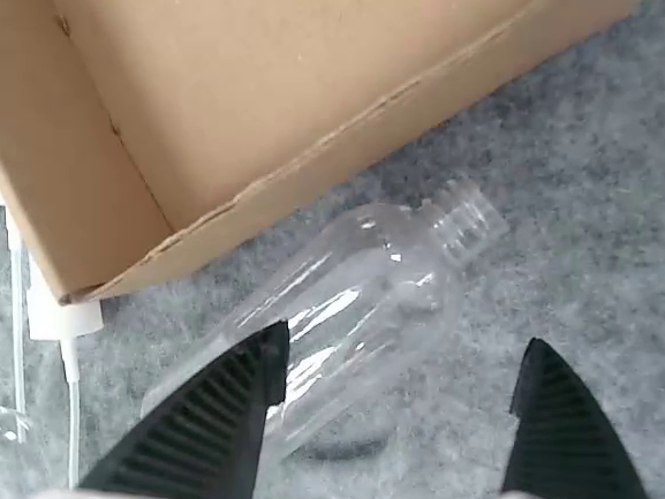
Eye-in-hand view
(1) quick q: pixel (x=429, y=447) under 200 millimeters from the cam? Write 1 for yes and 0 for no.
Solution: 1
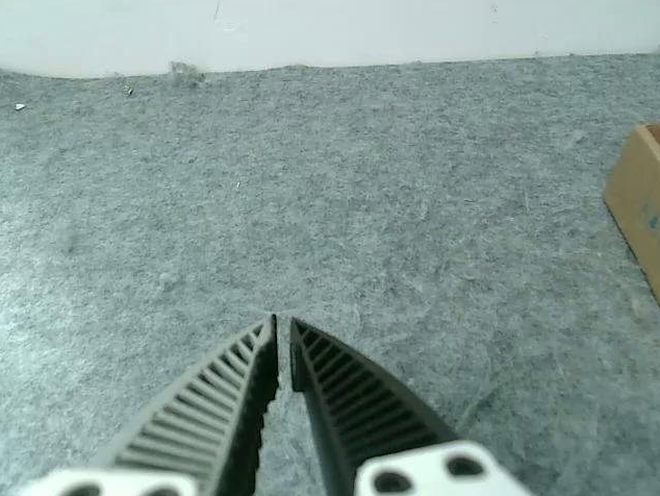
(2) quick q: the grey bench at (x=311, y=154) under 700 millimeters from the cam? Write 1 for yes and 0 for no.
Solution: 1
